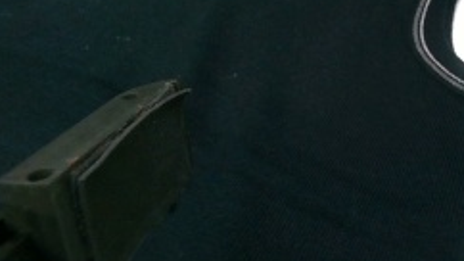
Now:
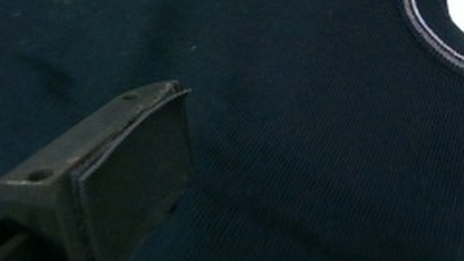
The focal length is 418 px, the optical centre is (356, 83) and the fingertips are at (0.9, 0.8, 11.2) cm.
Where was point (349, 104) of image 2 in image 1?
[369, 118]
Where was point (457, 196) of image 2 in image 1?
[463, 188]
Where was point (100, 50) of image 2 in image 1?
[157, 75]
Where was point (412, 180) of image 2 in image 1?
[425, 176]
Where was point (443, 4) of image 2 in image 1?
[449, 43]
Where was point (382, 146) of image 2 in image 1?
[398, 150]
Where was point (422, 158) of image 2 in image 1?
[433, 159]
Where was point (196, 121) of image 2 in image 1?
[239, 129]
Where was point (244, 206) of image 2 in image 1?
[282, 192]
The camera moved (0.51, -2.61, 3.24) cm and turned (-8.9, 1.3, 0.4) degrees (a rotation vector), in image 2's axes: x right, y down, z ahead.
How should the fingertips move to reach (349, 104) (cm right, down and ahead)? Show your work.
Same point in image 1: (369, 118)
Lens distortion: small
With the camera's turn undone = (369, 118) rotated by (8.9, -1.3, -0.4) degrees = (360, 53)
Parallax in y = 53 − 104 = -51 px
Pixels from centre = 53 − 83 = -30 px
Depth = (focal length × move down − pixels from centre × move ahead) / parallax = (418 × (-2.61) − (-30) × 3.24) / (-51) = (-1090.98 − (-97.2)) / (-51) = -993.78 / (-51) = 19.5 cm
Right of the camera = (x − centre x) × depth / focal length = (349 − 356) × 19.5 / 418 = -0.3 cm
Down from the camera = (y − centre y) × depth / focal length = (104 − 83) × 19.5 / 418 = 1.0 cm
Offset = (right, down, depth) − fingertips = (-0.3, 1.0, 19.5) − (0.9, 0.8, 11.2) = (-1.2, 0.2, 8.3) cm
Between the fingers? no
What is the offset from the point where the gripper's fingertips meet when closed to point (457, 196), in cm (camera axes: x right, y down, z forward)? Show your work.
Same point in image 1: (463, 188)
Lens distortion: small
With the camera's turn undone = (463, 188) rotated by (8.9, -1.3, -0.4) degrees = (451, 120)
Parallax in y = 120 − 196 = -76 px
Pixels from centre = 120 − 83 = 37 px
Depth = (focal length × move down − pixels from centre × move ahead) / parallax = (418 × (-2.61) − 37 × 3.24) / (-76) = (-1090.98 − 119.88) / (-76) = -1210.86 / (-76) = 15.9 cm
Right of the camera = (x − centre x) × depth / focal length = (457 − 356) × 15.9 / 418 = 3.8 cm
Down from the camera = (y − centre y) × depth / focal length = (196 − 83) × 15.9 / 418 = 4.3 cm
Offset = (right, down, depth) − fingertips = (3.8, 4.3, 15.9) − (0.9, 0.8, 11.2) = (2.9, 3.5, 4.7) cm
Between the fingers? no
